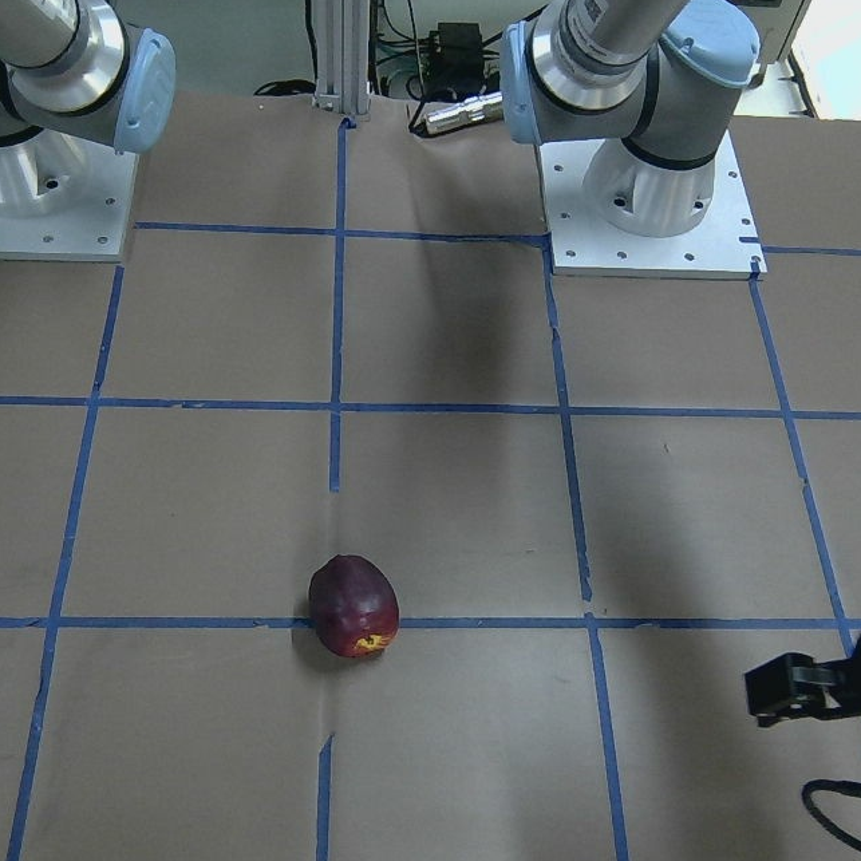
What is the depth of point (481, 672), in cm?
83.3
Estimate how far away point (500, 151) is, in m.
1.169
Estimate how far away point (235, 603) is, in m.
0.863
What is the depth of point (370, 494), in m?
0.920
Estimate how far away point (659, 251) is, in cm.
108.7
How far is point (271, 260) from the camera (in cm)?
106.4
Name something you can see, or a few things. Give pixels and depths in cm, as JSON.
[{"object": "black power adapter", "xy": [454, 58], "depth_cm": 223.2}, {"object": "aluminium frame post", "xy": [342, 20], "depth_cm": 108.6}]
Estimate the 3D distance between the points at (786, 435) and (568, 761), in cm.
42.9
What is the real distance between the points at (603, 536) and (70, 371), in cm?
57.5
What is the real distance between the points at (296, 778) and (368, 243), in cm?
61.4
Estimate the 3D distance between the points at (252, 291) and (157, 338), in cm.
11.8
